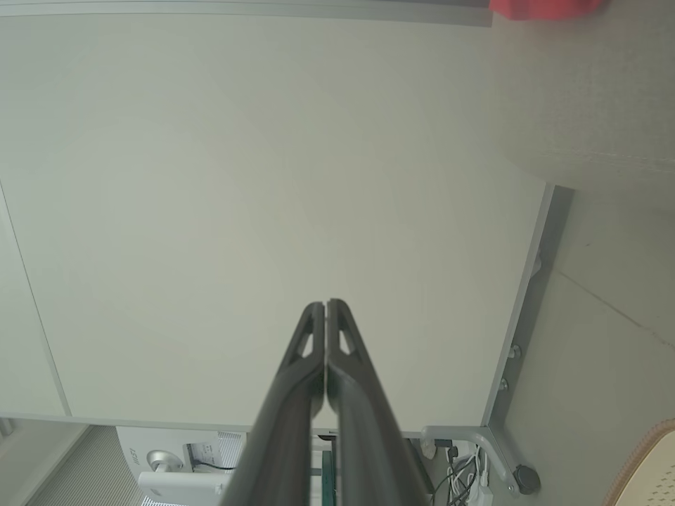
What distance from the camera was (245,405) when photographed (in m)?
0.855

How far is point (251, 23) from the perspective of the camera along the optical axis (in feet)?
1.962

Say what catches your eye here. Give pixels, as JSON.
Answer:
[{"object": "clothing", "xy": [541, 7]}]

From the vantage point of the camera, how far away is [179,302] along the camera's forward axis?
2.486 ft

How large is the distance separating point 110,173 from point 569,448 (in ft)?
3.512

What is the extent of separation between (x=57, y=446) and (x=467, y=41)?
77.72 inches

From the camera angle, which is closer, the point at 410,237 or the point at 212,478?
the point at 410,237

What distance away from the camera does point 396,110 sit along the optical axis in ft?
2.142

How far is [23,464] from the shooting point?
1217mm

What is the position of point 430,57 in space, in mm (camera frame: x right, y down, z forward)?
(168, -355, 625)

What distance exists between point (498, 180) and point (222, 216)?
56.2 cm

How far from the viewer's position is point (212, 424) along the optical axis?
0.871m

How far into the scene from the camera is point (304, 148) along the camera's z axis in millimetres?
668

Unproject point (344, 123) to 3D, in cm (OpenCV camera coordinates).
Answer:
(1.1, -24.8, 65.7)

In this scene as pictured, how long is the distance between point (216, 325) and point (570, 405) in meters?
0.757

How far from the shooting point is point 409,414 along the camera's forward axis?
88.8 centimetres

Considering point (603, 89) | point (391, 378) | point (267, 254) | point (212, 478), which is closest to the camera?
point (603, 89)

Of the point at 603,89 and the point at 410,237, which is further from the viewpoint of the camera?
the point at 410,237
